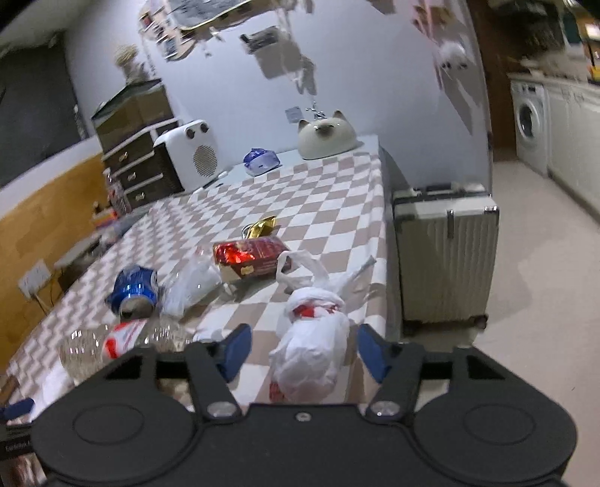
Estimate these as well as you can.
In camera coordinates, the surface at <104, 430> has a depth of 4 cm.
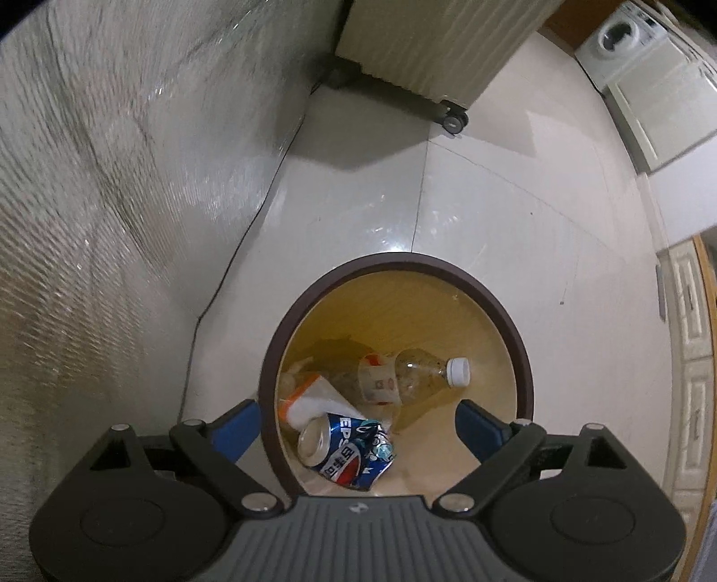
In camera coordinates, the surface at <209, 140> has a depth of 21 cm.
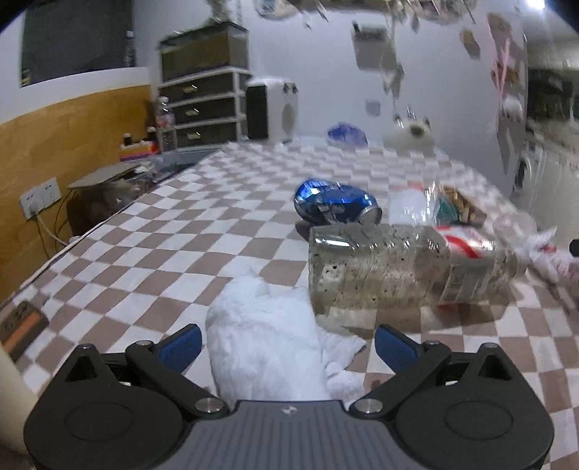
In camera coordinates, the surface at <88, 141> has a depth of 75 cm.
